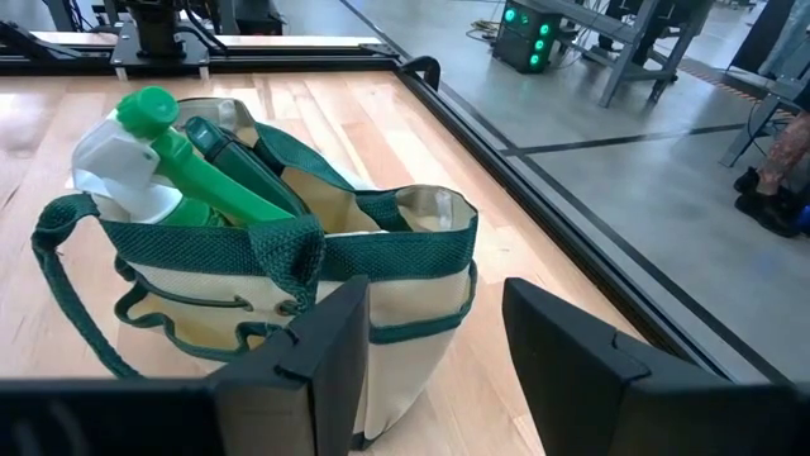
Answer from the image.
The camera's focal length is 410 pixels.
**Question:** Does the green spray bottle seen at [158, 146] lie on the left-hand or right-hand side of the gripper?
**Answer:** Left.

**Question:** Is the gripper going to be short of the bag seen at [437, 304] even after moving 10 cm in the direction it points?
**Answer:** No.

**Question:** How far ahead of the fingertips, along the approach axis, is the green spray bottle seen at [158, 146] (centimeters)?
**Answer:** 5.3 cm.

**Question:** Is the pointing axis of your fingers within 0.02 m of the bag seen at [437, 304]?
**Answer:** No.

